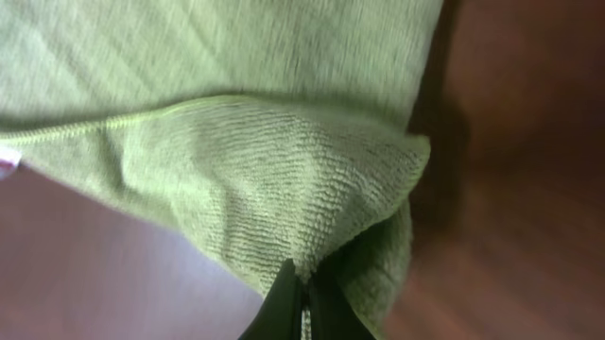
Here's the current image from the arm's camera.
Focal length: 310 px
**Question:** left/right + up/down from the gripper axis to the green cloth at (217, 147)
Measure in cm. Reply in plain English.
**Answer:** The alignment correction needed for the green cloth at (217, 147) in the gripper frame is 3.9 cm left and 2.0 cm up.

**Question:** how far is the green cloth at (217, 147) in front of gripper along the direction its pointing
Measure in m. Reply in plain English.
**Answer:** The fingertips would come level with the green cloth at (217, 147) after a forward move of 0.063 m.

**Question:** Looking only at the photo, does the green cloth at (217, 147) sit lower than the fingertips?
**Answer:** No.

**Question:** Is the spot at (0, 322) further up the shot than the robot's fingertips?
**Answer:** No.

